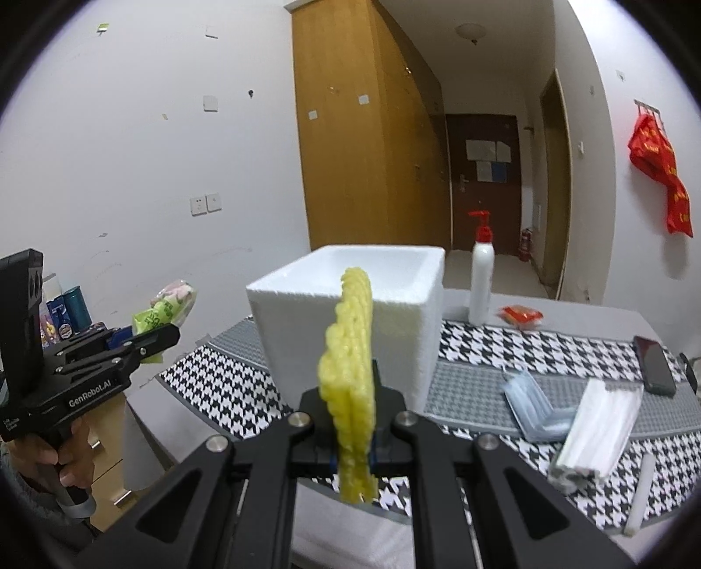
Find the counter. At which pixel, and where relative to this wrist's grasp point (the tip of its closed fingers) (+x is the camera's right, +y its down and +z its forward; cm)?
(504, 385), offset (20.1, 7.9, 17.0)

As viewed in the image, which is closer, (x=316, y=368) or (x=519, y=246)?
(x=316, y=368)

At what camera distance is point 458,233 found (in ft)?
11.916

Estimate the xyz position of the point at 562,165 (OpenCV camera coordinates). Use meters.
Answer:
(2.011, -1.266, 1.719)

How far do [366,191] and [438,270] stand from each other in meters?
1.357

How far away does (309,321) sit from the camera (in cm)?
23.0

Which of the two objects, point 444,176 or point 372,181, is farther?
point 444,176

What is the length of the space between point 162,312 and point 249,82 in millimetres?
1577

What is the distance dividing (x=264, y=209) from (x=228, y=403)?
129.7 centimetres

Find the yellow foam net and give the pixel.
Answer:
(351,377)

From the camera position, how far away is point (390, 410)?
0.277 feet

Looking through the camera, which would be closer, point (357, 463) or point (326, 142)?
point (357, 463)

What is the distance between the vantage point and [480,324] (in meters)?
0.437

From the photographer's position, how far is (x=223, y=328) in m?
1.258

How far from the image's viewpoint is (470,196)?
10.936 ft

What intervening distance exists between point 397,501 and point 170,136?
1355 mm

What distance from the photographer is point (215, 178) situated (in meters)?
1.079

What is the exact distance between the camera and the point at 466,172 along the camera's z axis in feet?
10.559

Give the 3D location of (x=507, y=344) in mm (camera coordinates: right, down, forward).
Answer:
(254, 76, 380)
